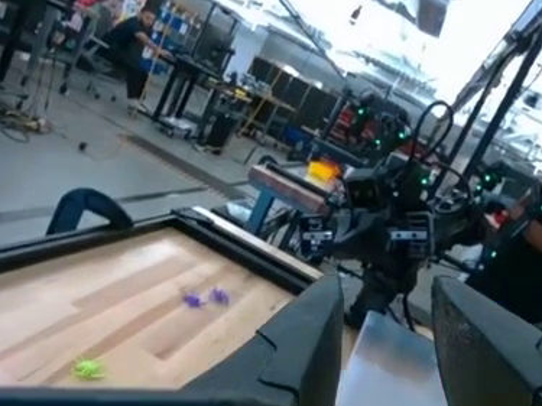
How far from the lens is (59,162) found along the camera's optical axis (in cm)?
383.6

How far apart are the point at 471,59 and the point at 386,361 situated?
5105 mm

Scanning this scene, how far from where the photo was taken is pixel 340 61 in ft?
18.152

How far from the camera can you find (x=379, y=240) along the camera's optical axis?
578mm

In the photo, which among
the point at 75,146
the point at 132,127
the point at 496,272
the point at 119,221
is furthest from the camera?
the point at 132,127

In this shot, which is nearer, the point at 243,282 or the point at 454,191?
the point at 243,282

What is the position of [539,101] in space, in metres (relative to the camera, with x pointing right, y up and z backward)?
(2.782, 1.064, -4.505)

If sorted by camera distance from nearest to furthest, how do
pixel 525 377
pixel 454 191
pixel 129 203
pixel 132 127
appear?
pixel 525 377 → pixel 454 191 → pixel 129 203 → pixel 132 127

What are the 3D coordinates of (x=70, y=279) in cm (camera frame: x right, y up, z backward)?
(-21.9, -8.5, -55.7)

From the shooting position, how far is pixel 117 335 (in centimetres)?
49.2

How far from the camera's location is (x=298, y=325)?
0.250 ft

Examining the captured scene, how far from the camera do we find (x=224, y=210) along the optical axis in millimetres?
2583

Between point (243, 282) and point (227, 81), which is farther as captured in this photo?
point (227, 81)

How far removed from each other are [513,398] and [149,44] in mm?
6187

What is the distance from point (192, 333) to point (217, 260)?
9.57 inches

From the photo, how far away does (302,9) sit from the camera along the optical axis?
5.638 meters

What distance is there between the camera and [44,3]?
4507 mm

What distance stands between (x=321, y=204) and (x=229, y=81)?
4336 mm

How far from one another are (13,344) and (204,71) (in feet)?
18.906

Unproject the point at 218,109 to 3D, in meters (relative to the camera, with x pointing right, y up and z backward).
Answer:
(-0.626, 1.178, -6.113)

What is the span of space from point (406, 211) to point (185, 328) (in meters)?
0.312

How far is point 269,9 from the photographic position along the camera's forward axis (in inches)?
226.72

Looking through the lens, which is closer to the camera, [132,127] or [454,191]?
[454,191]
